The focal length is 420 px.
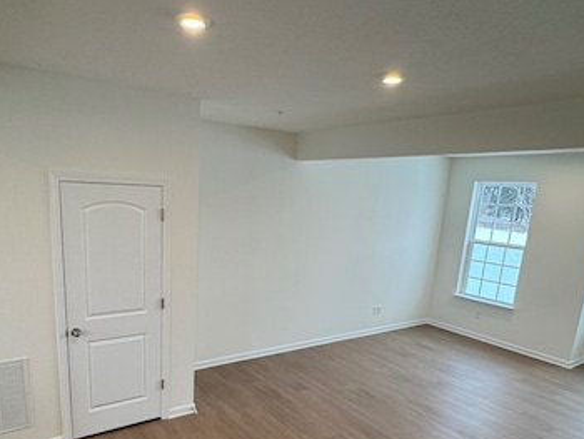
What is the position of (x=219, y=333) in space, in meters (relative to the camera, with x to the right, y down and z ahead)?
(-0.87, 1.34, 4.71)

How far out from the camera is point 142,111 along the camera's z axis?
3.13m

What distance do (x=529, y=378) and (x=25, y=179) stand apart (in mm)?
5559

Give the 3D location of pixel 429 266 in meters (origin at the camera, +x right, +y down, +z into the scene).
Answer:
(2.17, 0.82, 6.98)

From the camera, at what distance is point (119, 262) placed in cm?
307

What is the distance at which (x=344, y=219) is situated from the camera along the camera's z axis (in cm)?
582

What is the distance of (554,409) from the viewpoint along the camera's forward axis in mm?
4239

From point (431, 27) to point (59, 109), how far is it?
89.0 inches

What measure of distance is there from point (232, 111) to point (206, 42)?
1712mm

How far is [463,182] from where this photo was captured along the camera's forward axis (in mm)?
6793

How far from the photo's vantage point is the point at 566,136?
305cm

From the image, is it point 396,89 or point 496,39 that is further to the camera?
point 396,89

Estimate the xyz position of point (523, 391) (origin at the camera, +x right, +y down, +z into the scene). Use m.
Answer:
(2.52, 1.92, 4.63)

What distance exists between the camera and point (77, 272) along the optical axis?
2891 millimetres

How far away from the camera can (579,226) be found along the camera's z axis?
5559mm

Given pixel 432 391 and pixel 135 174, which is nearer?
pixel 135 174

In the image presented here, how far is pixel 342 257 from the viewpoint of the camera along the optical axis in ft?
19.2

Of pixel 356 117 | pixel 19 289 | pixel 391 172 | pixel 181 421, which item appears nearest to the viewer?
pixel 19 289

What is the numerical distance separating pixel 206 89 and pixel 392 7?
64.5 inches

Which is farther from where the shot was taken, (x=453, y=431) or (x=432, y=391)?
(x=432, y=391)

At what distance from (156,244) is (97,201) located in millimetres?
540

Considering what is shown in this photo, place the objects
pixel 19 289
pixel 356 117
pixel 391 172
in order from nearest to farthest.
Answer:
1. pixel 19 289
2. pixel 356 117
3. pixel 391 172

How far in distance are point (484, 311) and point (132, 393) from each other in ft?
17.1
